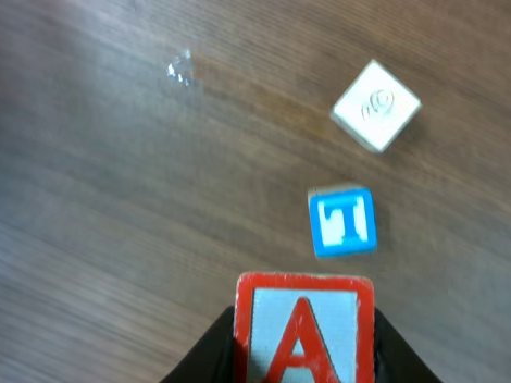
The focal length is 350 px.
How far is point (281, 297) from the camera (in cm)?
7.5
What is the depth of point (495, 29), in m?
0.187
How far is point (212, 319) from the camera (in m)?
0.210
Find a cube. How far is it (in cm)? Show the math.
Pixel: (375, 109)
Edges: (352, 135), (398, 81)
Size in the image = sqrt((398 - 352)^2 + (135 - 81)^2) = 71 px
Physical size: about 3.2 cm
Distance = focal length * physical size / size in the image = 350 * 3.2 / 71 = 15.8 cm
